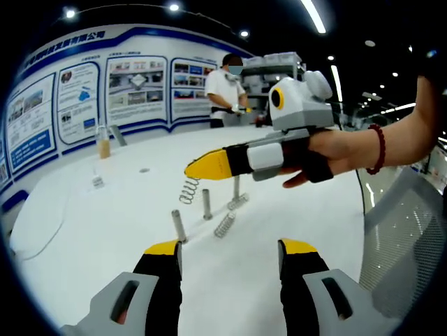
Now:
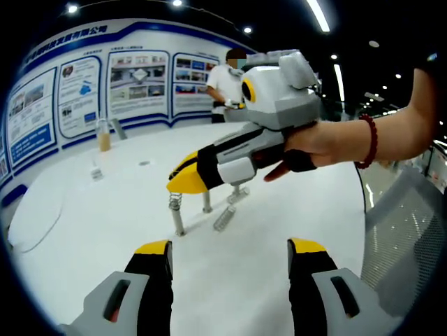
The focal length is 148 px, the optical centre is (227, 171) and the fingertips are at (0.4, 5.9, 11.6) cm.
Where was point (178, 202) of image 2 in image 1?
[179, 210]
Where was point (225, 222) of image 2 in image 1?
[225, 229]
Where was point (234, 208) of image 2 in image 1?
[233, 214]
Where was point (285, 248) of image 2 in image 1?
[276, 249]
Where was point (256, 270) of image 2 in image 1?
[256, 273]
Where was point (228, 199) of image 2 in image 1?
[228, 206]
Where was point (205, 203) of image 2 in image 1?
[206, 210]
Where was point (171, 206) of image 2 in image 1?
[172, 214]
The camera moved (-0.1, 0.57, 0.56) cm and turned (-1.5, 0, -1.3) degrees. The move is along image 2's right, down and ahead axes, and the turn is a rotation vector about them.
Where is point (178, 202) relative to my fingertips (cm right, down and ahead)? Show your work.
Same point in image 1: (179, 210)
Lens distortion: small
With the camera's turn undone = (179, 210) rotated by (1.5, 0, 1.3) degrees = (178, 205)
Parallax in y = 205 − 202 = 3 px, too small to triangulate
Depth ≈ 18.4 cm
Right of the camera ≈ -6.4 cm
Down from the camera ≈ 4.1 cm
From the fingertips = (right, down, depth) − fingertips = (-6.4, 4.1, 18.4) − (0.4, 5.9, 11.6) = (-6.8, -1.8, 6.8) cm
Would closing now pinch that exact spot? no
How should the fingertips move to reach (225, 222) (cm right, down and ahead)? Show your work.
Same point in image 1: (225, 229)
Lens distortion: small
With the camera's turn undone = (225, 229) rotated by (1.5, 0, 1.3) degrees = (224, 225)
Parallax in y = 225 − 222 = 3 px, too small to triangulate
Depth ≈ 22.3 cm
Right of the camera ≈ -0.3 cm
Down from the camera ≈ 8.0 cm
From the fingertips = (right, down, depth) − fingertips = (-0.3, 8.0, 22.3) − (0.4, 5.9, 11.6) = (-0.7, 2.1, 10.7) cm
Would closing now pinch that exact spot? no
